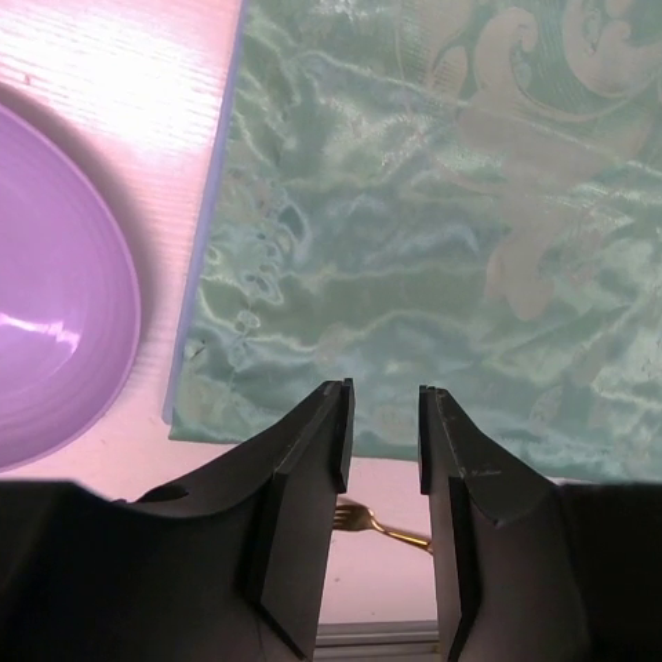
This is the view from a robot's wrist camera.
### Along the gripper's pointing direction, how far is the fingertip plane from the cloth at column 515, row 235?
about 6.8 inches

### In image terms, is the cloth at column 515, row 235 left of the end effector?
nope

